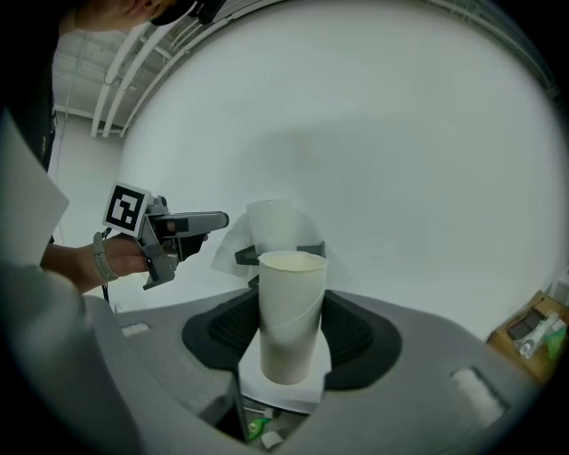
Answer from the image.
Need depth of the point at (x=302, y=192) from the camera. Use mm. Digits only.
287
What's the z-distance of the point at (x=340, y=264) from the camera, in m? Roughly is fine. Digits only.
0.27
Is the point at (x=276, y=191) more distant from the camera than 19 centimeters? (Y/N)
Y.
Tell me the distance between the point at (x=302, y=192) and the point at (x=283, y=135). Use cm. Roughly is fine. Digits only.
15
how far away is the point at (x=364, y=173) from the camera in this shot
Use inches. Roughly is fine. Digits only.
10
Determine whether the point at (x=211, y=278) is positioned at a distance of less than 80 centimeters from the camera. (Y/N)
Y.
